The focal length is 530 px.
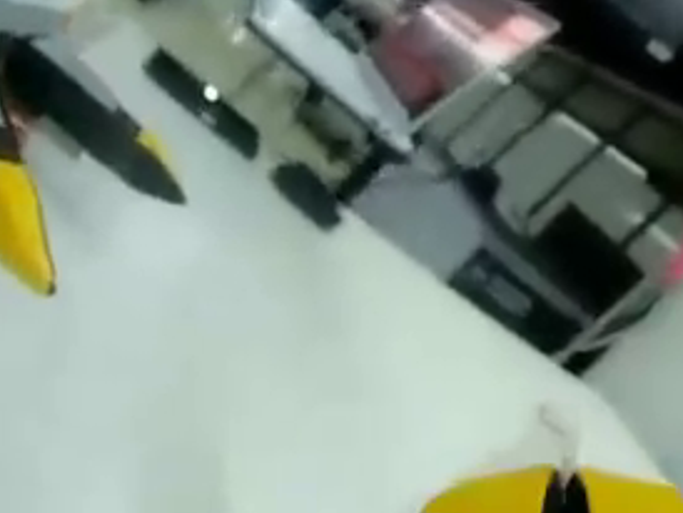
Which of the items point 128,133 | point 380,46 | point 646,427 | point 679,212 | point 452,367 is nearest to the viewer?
point 128,133

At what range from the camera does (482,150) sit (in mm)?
4882

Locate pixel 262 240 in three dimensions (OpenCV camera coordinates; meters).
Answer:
(-0.074, -0.014, 0.492)

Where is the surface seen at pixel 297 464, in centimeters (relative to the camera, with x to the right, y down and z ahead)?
(-3.3, 12.0, 29.9)

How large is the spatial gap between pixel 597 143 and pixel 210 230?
172.28 inches

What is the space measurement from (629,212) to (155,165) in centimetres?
407.3

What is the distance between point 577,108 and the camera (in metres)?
4.33

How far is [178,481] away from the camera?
22.8cm

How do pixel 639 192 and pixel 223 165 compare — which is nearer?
pixel 223 165

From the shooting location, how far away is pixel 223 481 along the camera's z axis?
249mm

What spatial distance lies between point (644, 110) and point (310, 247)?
14.100 feet

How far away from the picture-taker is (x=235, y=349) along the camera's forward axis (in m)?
0.34

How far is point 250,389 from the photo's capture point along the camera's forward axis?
1.061 ft

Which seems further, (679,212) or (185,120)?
(679,212)

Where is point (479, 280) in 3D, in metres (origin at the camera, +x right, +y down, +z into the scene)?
(0.647, 0.113, 2.424)

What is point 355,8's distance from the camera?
13.447ft

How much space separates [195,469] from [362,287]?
1.240 ft

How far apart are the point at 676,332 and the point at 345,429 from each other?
9.022 feet

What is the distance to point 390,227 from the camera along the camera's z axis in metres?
2.54

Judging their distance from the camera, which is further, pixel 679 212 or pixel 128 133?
pixel 679 212

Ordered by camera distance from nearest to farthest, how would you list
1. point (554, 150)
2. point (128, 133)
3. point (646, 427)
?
point (128, 133), point (646, 427), point (554, 150)

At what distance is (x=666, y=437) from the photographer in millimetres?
2228

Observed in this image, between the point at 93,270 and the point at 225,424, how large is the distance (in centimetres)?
11.4
